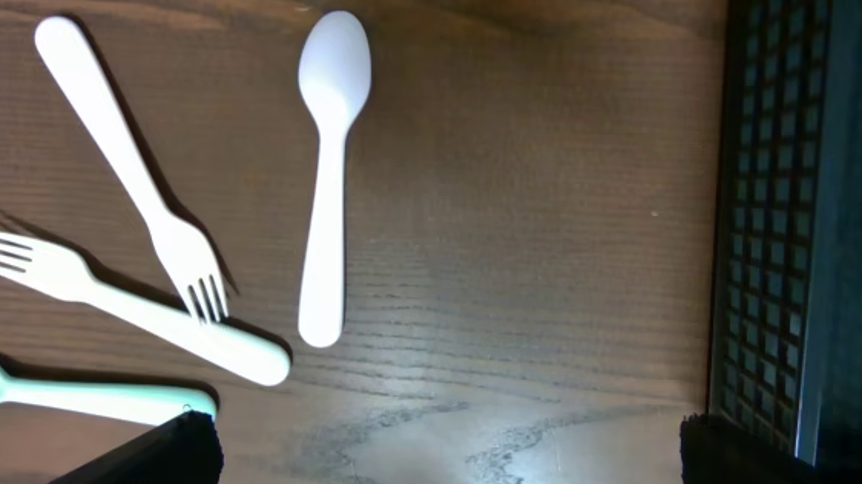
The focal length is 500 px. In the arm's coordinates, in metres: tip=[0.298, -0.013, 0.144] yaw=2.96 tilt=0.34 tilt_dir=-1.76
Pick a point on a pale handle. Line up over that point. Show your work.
Pale handle: at (66, 54)
Going straight down, the gripper lands at: (440, 296)
Offset right in the image ≈ -0.175 m
Offset up in the image ≈ 0.113 m
Image right, in the arm's axes = (cos(yaw), sin(yaw)) = (cos(2.96), sin(2.96)) = (-0.984, 0.181)
Image up, in the arm's axes = (-sin(yaw), cos(yaw)) = (-0.181, -0.984)
Move = offset right · image right + offset up · image up = -0.175 · (-0.984, 0.181) + 0.113 · (-0.181, -0.984) = (0.152, -0.143) m
New position = tip + move = (0.298, -0.013) + (0.152, -0.143) = (0.450, -0.156) m
Length of the move = √(0.152² + (-0.143)²) = 0.209 m
Lined up before the move (within 0.02 m)? 0.209 ≥ 0.02, so no
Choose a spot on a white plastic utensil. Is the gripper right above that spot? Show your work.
White plastic utensil: at (183, 247)
Going straight down, the gripper lands at: (440, 296)
Offset right in the image ≈ -0.126 m
Offset up in the image ≈ 0.024 m
Image right, in the arm's axes = (cos(yaw), sin(yaw)) = (cos(2.96), sin(2.96)) = (-0.984, 0.181)
Image up, in the arm's axes = (-sin(yaw), cos(yaw)) = (-0.181, -0.984)
Move = offset right · image right + offset up · image up = -0.126 · (-0.984, 0.181) + 0.024 · (-0.181, -0.984) = (0.120, -0.046) m
New position = tip + move = (0.298, -0.013) + (0.120, -0.046) = (0.418, -0.059) m
Length of the move = √(0.120² + (-0.046)²) = 0.129 m
Lined up (within 0.02 m)? 0.129 ≥ 0.02, so no
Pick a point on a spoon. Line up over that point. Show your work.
Spoon: at (144, 403)
Going straight down, the gripper lands at: (440, 296)
Offset right in the image ≈ -0.151 m
Offset up in the image ≈ -0.057 m
Image right, in the arm's axes = (cos(yaw), sin(yaw)) = (cos(2.96), sin(2.96)) = (-0.984, 0.181)
Image up, in the arm's axes = (-sin(yaw), cos(yaw)) = (-0.181, -0.984)
Move = offset right · image right + offset up · image up = -0.151 · (-0.984, 0.181) + (-0.057) · (-0.181, -0.984) = (0.159, 0.029) m
New position = tip + move = (0.298, -0.013) + (0.159, 0.029) = (0.457, 0.016) m
Length of the move = √(0.159² + 0.029²) = 0.162 m
Lined up before the move (within 0.02 m)? 0.162 ≥ 0.02, so no
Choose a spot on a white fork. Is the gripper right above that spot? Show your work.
White fork: at (39, 264)
Going straight down, the gripper lands at: (440, 296)
Offset right in the image ≈ -0.200 m
Offset up in the image ≈ 0.014 m
Image right, in the arm's axes = (cos(yaw), sin(yaw)) = (cos(2.96), sin(2.96)) = (-0.984, 0.181)
Image up, in the arm's axes = (-sin(yaw), cos(yaw)) = (-0.181, -0.984)
Move = offset right · image right + offset up · image up = -0.200 · (-0.984, 0.181) + 0.014 · (-0.181, -0.984) = (0.194, -0.050) m
New position = tip + move = (0.298, -0.013) + (0.194, -0.050) = (0.492, -0.063) m
Length of the move = √(0.194² + (-0.050)²) = 0.200 m
Lined up (within 0.02 m)? 0.200 ≥ 0.02, so no
